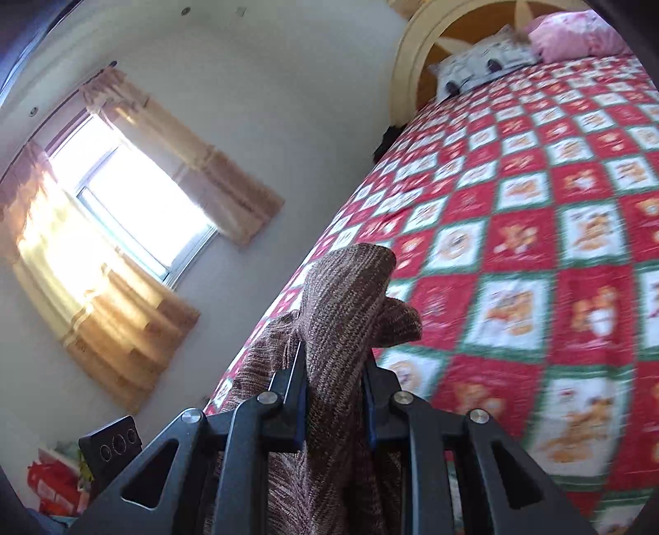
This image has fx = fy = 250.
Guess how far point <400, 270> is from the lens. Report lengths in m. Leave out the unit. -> 0.369
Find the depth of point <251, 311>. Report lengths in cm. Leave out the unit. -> 143.0
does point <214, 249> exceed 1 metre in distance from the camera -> Yes
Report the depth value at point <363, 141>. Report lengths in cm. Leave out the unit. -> 180.5
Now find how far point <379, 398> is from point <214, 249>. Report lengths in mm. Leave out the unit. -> 1467
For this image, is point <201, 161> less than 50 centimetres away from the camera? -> No
